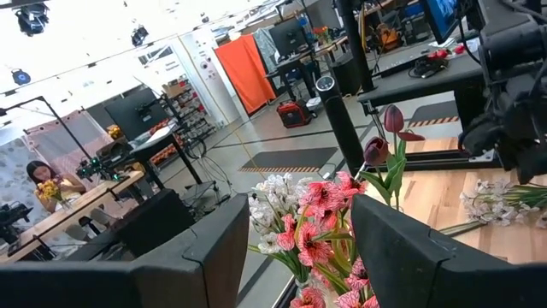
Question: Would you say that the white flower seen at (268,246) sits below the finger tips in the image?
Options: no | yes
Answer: yes

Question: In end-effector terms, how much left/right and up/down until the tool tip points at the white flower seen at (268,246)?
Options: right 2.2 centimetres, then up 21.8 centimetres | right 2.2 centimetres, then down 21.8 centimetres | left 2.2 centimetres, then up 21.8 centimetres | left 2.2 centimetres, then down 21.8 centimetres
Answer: left 2.2 centimetres, then down 21.8 centimetres

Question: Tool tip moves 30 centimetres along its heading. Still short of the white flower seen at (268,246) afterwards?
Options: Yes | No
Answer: No

